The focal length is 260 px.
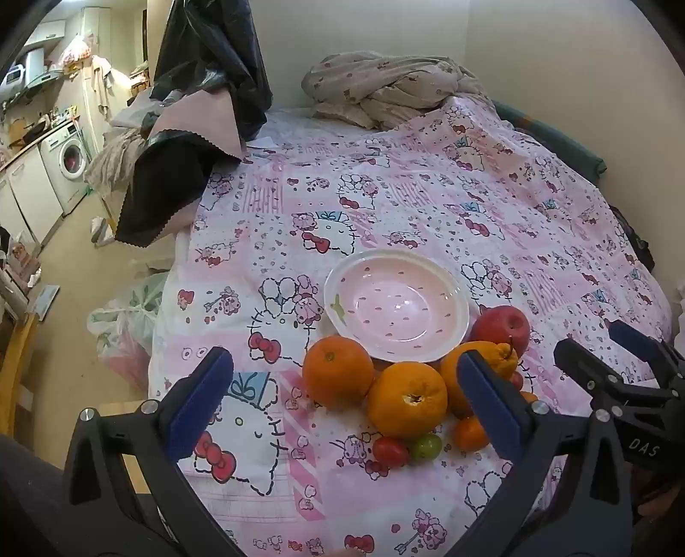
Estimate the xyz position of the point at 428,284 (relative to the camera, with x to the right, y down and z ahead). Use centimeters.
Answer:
(13.0, 1.6, 39.3)

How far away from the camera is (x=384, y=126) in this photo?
3.083 ft

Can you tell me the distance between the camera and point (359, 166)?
25.27 inches

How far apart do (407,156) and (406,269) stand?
1.628 ft

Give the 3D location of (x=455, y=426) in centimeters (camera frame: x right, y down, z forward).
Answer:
(12.3, 16.8, 23.8)

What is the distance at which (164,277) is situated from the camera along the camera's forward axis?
2.123 ft

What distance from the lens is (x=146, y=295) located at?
1.937 feet

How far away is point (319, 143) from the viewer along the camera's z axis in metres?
0.819

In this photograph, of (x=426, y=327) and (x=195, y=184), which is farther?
(x=195, y=184)

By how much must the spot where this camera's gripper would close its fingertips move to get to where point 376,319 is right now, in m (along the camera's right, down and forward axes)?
(0.043, 0.026, 0.216)

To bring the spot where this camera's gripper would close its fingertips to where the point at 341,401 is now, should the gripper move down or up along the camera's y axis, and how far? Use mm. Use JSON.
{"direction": "down", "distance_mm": 82}

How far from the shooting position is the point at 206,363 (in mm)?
90

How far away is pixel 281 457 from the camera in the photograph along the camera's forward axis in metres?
0.207

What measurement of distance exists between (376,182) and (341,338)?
1.525 feet

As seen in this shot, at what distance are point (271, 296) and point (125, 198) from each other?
0.387m

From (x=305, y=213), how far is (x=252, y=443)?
41.0 cm

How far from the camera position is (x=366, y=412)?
9.80 inches

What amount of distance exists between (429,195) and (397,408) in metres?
0.501

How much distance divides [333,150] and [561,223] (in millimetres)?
732

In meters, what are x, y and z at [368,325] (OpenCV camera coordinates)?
(0.031, 0.066, 0.339)

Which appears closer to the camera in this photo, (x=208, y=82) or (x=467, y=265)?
(x=467, y=265)

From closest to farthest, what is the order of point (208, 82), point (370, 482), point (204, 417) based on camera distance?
point (204, 417) → point (370, 482) → point (208, 82)

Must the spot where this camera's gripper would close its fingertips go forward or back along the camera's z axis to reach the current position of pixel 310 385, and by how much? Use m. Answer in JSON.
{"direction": "forward", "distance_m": 0.097}

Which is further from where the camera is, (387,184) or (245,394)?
(387,184)

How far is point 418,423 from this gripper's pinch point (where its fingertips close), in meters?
0.140

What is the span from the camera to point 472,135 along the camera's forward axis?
2.326ft

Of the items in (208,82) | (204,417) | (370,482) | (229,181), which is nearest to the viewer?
(204,417)
